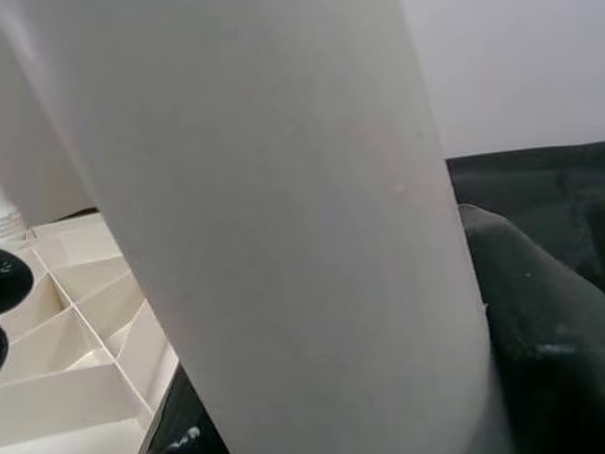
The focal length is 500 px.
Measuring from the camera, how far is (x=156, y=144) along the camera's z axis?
0.06 meters

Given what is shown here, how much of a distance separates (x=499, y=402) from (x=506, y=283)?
0.046 feet

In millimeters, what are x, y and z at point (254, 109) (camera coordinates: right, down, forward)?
(-6, -14, 61)

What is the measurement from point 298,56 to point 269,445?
0.05 m

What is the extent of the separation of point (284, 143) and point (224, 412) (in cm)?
3.3

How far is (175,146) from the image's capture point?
6.3 centimetres

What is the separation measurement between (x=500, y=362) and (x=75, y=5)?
66mm

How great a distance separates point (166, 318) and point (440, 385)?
1.32 inches

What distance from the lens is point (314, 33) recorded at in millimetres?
62

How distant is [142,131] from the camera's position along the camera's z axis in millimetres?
64

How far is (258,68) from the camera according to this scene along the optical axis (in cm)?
6.1

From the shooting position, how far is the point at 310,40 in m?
0.06

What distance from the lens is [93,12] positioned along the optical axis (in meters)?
0.06

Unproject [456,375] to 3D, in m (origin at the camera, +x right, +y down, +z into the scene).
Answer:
(0.017, 0.017, 0.056)

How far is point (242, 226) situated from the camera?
0.209 ft

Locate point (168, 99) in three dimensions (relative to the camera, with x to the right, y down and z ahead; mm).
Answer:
(-16, -16, 61)

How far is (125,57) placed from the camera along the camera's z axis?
61 millimetres
